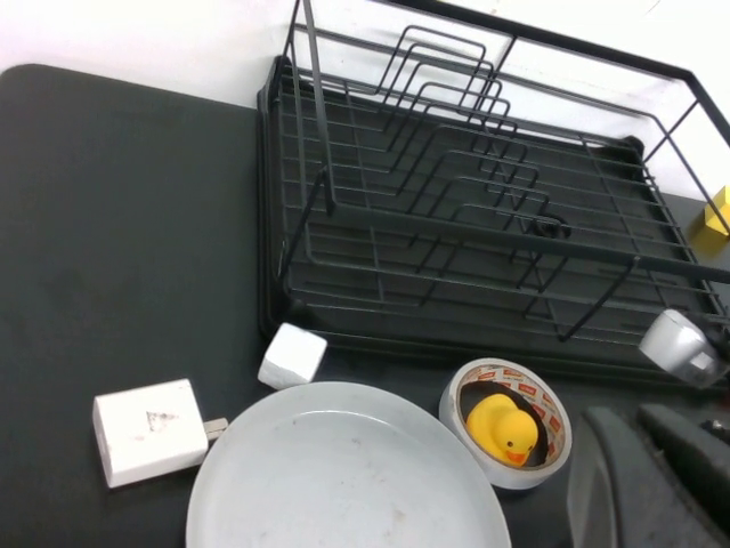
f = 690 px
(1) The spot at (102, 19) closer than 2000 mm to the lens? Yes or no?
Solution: yes
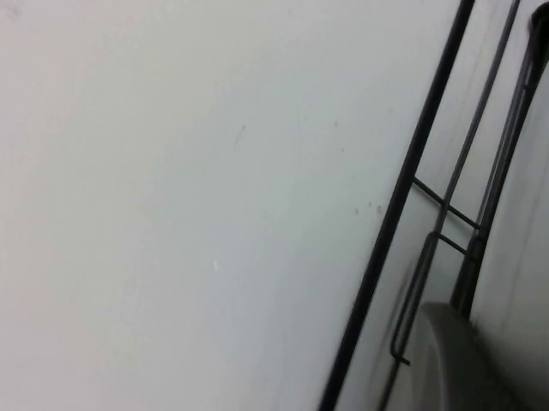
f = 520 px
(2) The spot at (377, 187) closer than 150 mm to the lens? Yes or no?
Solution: no
